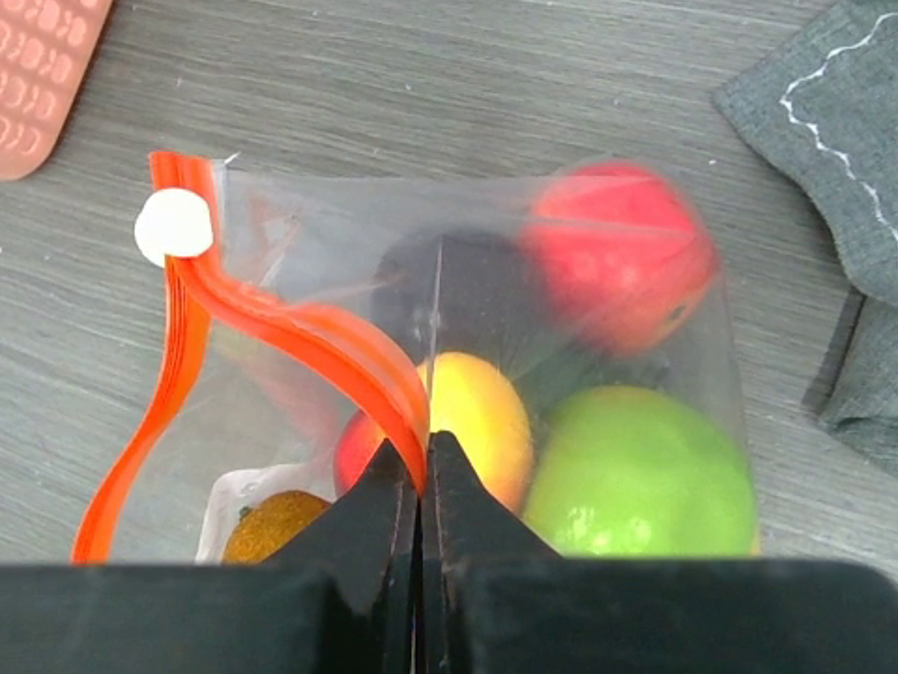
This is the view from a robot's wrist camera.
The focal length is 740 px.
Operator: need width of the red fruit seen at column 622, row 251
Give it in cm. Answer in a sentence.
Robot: The red fruit seen at column 622, row 251 is roughly 7.7 cm across.
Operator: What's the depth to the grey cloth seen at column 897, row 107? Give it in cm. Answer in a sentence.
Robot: The scene depth at the grey cloth seen at column 897, row 107 is 31.1 cm.
